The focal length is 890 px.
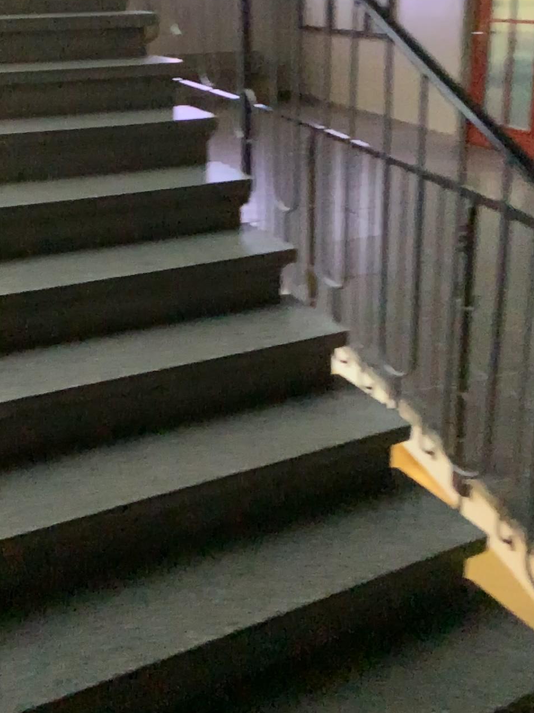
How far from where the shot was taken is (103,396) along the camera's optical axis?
2.23m

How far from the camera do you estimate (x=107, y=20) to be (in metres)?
3.50

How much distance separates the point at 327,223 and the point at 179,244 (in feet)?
3.89

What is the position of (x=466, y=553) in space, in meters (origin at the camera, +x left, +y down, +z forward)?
(-0.47, 0.46, 2.14)

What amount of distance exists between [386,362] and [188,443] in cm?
175

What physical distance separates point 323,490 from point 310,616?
381 millimetres

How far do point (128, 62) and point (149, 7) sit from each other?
30 centimetres

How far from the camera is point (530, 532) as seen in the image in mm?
2334

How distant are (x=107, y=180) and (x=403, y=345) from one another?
1431 millimetres

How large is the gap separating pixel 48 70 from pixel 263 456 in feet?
5.86

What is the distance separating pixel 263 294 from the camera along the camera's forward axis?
2715 millimetres

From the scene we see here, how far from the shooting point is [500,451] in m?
2.75

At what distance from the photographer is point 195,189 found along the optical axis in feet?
9.18

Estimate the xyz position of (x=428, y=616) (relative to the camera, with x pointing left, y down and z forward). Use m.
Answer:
(-0.37, 0.59, 2.10)

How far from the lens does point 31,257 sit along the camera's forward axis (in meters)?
2.59

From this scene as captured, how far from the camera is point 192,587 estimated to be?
1.94m

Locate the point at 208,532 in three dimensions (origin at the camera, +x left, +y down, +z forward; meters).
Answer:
(0.14, 0.41, 2.13)

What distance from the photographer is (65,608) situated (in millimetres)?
1896
